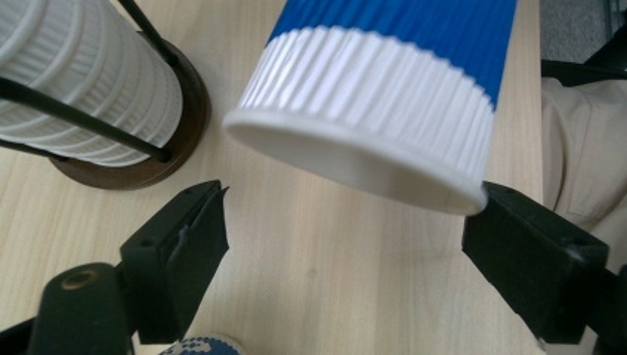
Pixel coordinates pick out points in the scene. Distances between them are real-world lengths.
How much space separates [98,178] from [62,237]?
0.154ft

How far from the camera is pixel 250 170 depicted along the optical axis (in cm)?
21.4

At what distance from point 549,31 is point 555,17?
0.217 feet

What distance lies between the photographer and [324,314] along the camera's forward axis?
200 mm

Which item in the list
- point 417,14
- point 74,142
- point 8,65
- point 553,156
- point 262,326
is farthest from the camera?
point 553,156

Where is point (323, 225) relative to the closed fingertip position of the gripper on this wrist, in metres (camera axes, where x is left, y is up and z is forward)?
(0.004, -0.024, 0.095)

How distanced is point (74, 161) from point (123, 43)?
0.321 feet

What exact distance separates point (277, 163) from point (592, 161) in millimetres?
320

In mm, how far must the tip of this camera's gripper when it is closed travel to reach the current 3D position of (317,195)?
99

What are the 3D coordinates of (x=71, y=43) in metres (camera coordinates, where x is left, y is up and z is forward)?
(0.087, 0.048, 0.114)

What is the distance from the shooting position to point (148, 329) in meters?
0.067

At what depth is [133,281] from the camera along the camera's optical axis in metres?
0.063

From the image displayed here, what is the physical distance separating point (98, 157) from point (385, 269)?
18.1 centimetres

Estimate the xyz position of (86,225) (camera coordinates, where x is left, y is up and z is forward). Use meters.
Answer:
(0.147, -0.031, 0.206)

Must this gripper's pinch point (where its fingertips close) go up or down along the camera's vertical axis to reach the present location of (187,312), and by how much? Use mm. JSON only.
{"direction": "down", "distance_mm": 23}

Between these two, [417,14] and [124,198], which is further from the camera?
[124,198]

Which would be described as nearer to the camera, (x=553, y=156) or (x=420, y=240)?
(x=420, y=240)

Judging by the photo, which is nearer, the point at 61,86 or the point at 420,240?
the point at 61,86

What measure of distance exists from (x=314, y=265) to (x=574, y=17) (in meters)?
1.463

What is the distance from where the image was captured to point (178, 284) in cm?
6.8

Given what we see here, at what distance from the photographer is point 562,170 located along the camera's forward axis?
1.051 feet

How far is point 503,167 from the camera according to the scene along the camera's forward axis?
21.9 centimetres

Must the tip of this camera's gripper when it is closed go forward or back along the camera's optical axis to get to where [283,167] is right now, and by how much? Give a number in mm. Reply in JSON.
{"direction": "forward", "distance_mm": 101}

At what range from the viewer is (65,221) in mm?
206

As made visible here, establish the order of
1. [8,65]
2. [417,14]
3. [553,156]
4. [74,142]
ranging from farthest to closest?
[553,156] → [74,142] → [8,65] → [417,14]

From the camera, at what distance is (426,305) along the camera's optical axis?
20.2 cm

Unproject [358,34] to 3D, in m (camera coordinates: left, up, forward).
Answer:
(-0.009, 0.030, 0.067)
